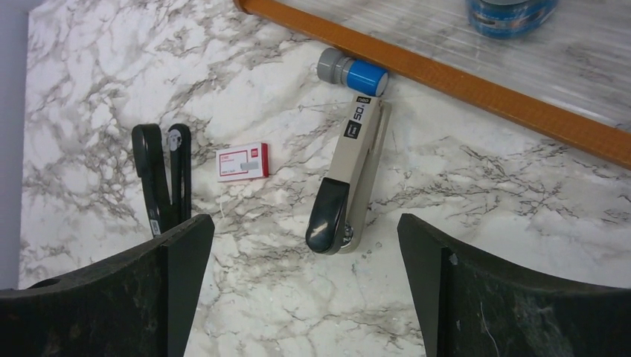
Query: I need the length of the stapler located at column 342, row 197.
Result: 140 mm.
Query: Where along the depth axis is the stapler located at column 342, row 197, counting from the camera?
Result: 269 mm.
